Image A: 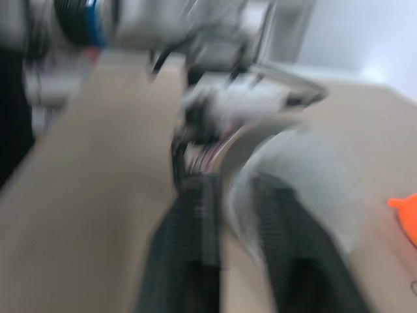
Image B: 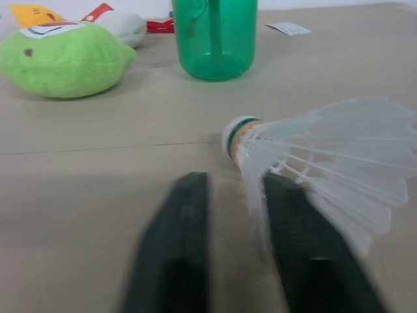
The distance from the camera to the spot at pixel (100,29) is 22 cm.
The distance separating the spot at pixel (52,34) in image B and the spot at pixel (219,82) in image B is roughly 14 cm.
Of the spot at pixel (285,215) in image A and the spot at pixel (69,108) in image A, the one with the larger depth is the spot at pixel (69,108) in image A.
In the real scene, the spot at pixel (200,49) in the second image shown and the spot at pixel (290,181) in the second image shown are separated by 19 cm, point to point.
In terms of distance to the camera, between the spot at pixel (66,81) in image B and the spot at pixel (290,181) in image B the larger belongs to the spot at pixel (66,81) in image B.
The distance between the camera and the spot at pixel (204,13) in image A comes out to 23 cm.
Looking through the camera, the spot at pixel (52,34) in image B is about 20 cm away.
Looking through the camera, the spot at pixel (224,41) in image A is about 23 cm away.
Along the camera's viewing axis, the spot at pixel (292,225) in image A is 7 cm out.
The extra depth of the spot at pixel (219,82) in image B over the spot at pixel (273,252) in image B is 17 cm.
